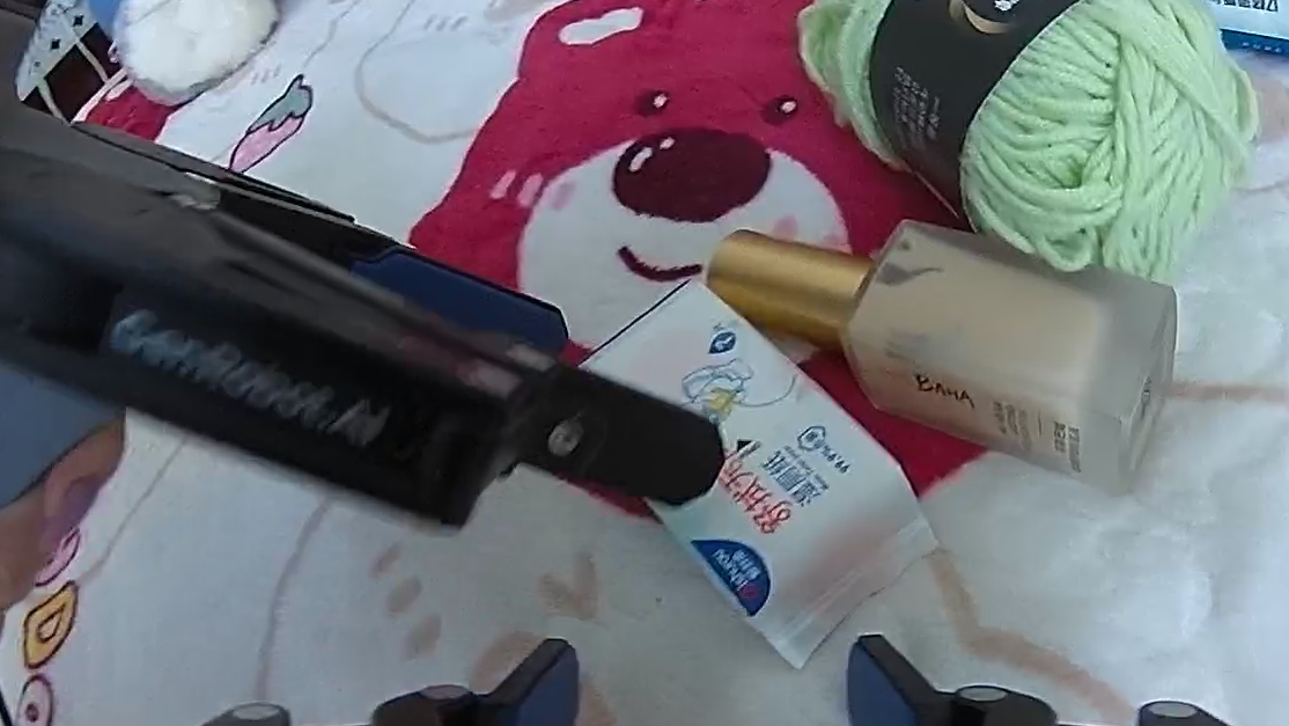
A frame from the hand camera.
To look directly at the bottle at (959,335), should a person facing the camera head-on turn right or left?
A) right
B) left
B
If a marble started at the bottle at (959,335) and rolled straight toward the right edge of the photo, would it cross the photo's centre line?
A) no
B) yes
A
